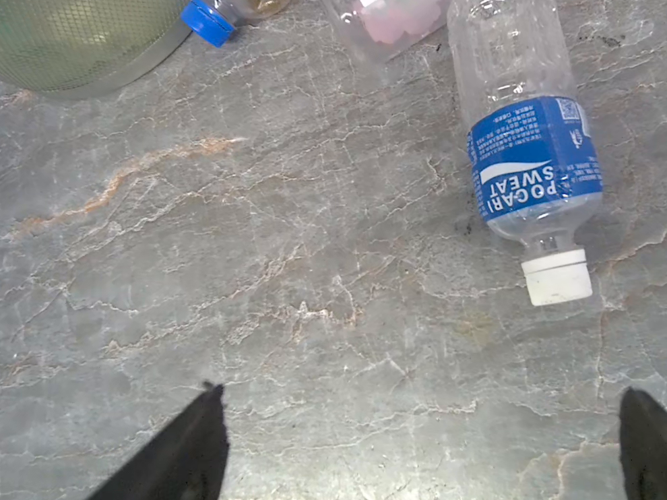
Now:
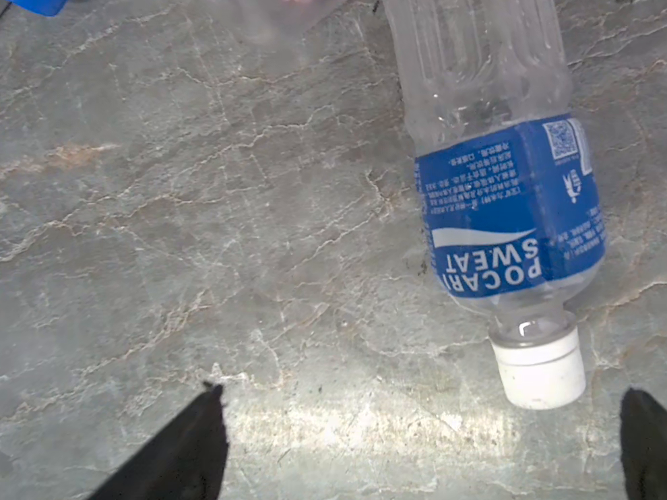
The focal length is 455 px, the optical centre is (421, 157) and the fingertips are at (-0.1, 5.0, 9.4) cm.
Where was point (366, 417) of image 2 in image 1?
[420, 347]
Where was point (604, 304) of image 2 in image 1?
[608, 259]
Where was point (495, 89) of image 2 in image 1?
[524, 75]
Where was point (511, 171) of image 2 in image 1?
[535, 123]
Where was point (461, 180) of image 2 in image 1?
[502, 131]
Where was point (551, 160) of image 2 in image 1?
[561, 119]
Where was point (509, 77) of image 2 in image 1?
[533, 68]
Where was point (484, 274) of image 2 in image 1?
[516, 192]
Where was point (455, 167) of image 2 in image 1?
[498, 123]
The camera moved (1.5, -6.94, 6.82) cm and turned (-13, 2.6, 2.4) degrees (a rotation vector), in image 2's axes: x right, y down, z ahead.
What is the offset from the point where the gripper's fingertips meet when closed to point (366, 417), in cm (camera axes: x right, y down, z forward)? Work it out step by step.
In image 1: (420, 347)
Lens distortion: small
Corrected for the turn = (420, 347) rotated by (13, -2.6, -2.4) degrees = (405, 235)
Parallax in y = 235 - 417 = -182 px
Pixels from centre = 235 - 157 = 78 px
Depth = (focal length * move down - pixels from centre * move ahead) / parallax = (455 * (-6.94) - 78 * 6.82) / (-182) = (-3157.7 - 531.96) / (-182) = -3689.66 / (-182) = 20.3 cm
Right of the camera ≈ -2.4 cm
Down from the camera ≈ 10.9 cm
Offset = (right, down, depth) - fingertips = (-2.4, 10.9, 20.3) - (-0.1, 5.0, 9.4) = (-2.3, 5.9, 10.9) cm
Would the fingertips close on that exact spot? no
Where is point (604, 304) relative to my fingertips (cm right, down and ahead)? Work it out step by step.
In image 1: (608, 259)
Lens distortion: small
Corrected for the turn = (608, 259) rotated by (13, -2.6, -2.4) degrees = (582, 146)
Parallax in y = 146 - 304 = -158 px
Pixels from centre = 146 - 157 = -11 px
Depth = (focal length * move down - pixels from centre * move ahead) / parallax = (455 * (-6.94) - (-11) * 6.82) / (-158) = (-3157.7 - (-75.02)) / (-158) = -3082.68 / (-158) = 19.5 cm
Right of the camera ≈ 7.8 cm
Down from the camera ≈ 5.9 cm
Offset = (right, down, depth) - fingertips = (7.8, 5.9, 19.5) - (-0.1, 5.0, 9.4) = (7.9, 0.9, 10.1) cm
Would the fingertips close on that exact spot? no
